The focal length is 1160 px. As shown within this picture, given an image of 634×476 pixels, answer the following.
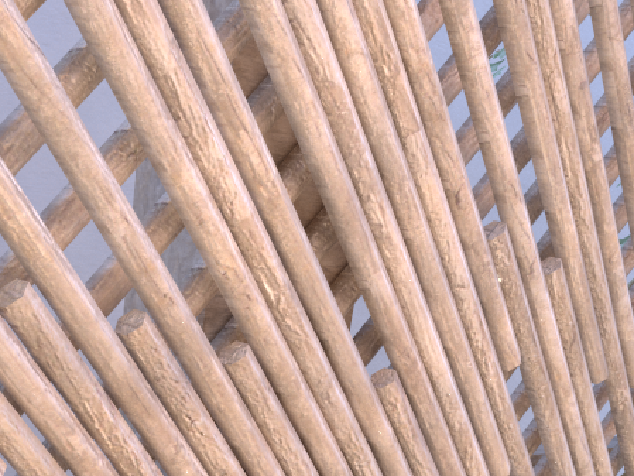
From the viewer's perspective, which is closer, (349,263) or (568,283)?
(349,263)

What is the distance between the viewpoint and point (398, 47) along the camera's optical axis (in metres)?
1.35

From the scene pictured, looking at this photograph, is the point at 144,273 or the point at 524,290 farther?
the point at 524,290

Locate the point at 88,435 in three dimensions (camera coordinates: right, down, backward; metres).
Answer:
(-0.21, 0.17, -1.08)

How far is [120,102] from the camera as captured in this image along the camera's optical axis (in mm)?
1096

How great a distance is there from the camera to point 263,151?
1.20 meters

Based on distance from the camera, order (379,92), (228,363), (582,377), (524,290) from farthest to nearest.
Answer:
1. (582,377)
2. (524,290)
3. (379,92)
4. (228,363)

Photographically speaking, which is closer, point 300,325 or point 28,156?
point 28,156

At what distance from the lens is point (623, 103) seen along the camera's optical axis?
1.66 metres

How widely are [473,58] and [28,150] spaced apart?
0.54 metres

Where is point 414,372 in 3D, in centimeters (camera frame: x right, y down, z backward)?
(12, 15, -142)

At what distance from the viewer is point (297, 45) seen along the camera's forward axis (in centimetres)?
122

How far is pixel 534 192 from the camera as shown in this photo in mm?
1672

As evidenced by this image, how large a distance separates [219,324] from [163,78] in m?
0.29

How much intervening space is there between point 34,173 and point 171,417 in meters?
1.68

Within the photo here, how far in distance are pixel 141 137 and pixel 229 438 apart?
31cm

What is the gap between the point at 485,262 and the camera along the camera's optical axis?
1.49 metres

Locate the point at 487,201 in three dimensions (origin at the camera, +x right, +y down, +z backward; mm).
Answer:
(211, -38, -1579)

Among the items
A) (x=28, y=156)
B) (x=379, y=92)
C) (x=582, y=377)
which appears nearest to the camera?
(x=28, y=156)

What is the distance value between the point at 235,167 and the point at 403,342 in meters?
0.33

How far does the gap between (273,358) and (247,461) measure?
109mm

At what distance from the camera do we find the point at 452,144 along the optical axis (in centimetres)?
141

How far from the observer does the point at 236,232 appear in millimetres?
1196
